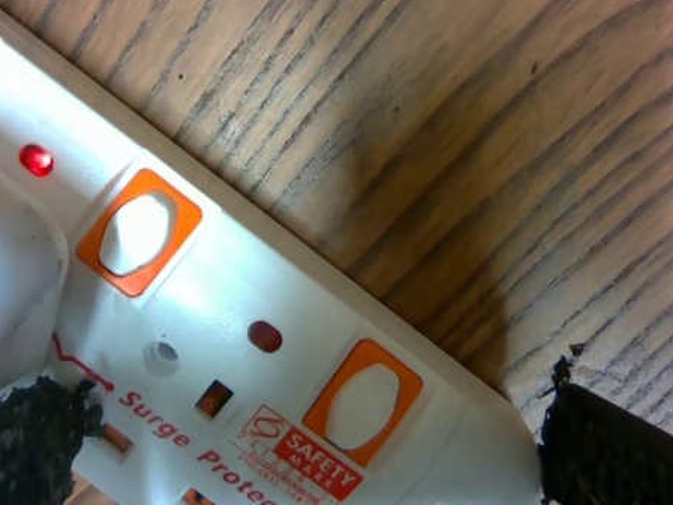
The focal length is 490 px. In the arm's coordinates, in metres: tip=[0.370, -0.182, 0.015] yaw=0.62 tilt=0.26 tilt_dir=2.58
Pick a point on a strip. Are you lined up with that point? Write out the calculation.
Strip: at (275, 310)
Where the gripper would land: (314, 411)
Error right in the picture: about -0.008 m
Error up in the picture: about 0.019 m
Picture right, in the arm's axes = (cos(yaw), sin(yaw)) = (cos(0.62), sin(0.62)) = (0.814, 0.581)
Picture up, in the arm's axes = (-sin(yaw), cos(yaw)) = (-0.581, 0.814)
Move = error right * picture right + error up * picture up = -0.008 * (0.814, 0.581) + 0.019 * (-0.581, 0.814) = (-0.018, 0.011) m
Goal = tip + move = (0.370, -0.182) + (-0.018, 0.011) = (0.352, -0.171) m
Length of the move = sqrt((-0.018)^2 + 0.011^2) = 0.021 m
Lined up (within 0.02 m)? 0.021 >= 0.02, so no
